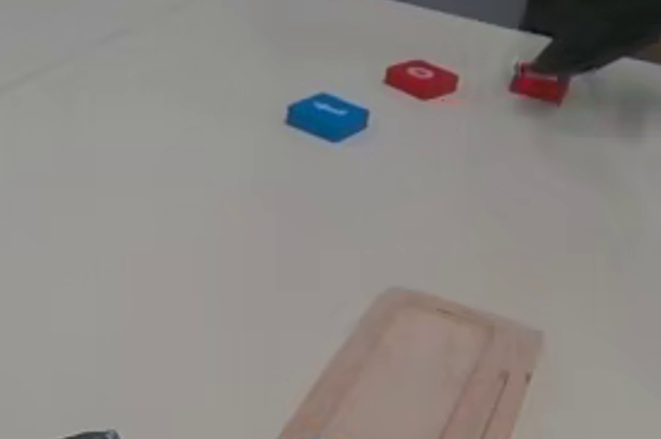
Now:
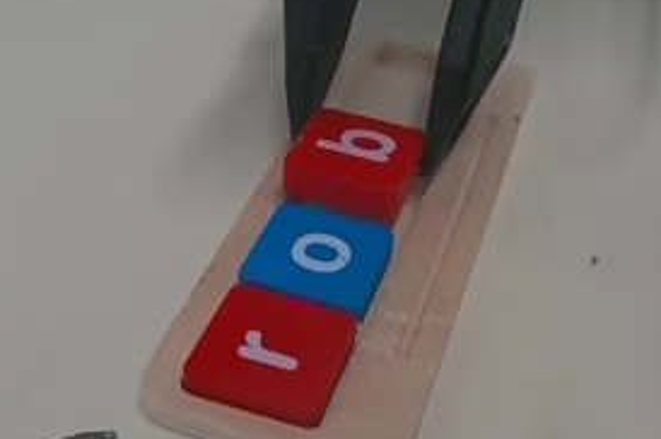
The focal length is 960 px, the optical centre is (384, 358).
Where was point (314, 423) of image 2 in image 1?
out of view
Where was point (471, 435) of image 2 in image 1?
out of view
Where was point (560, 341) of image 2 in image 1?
out of view
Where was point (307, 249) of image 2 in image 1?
out of view
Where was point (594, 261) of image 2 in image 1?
out of view
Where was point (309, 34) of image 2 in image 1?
moved
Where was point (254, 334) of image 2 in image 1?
out of view
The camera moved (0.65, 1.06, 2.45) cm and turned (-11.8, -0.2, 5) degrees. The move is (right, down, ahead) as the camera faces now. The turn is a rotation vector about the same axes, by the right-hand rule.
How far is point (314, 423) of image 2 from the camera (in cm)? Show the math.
In image 1: out of view, so can't triangulate
Depth by eye ≈ 21.5 cm
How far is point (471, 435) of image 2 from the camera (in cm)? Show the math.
In image 1: out of view, so can't triangulate
Depth by eye ≈ 22.4 cm
